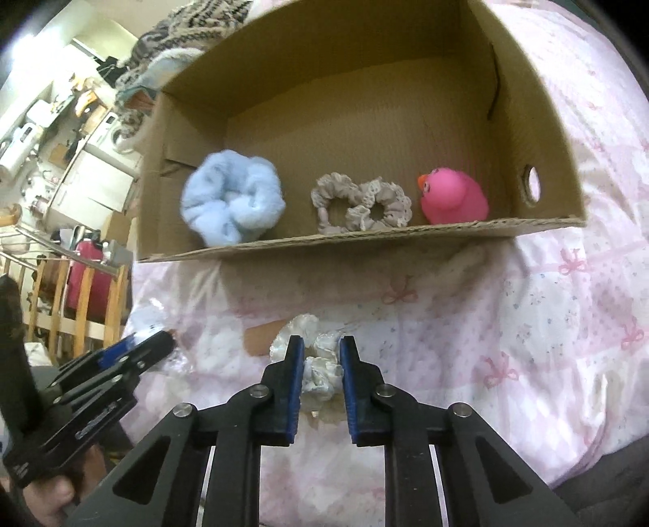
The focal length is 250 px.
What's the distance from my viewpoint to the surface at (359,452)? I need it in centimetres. 13.0
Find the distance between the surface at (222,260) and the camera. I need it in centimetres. 23.9
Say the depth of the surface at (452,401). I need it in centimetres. 12.0
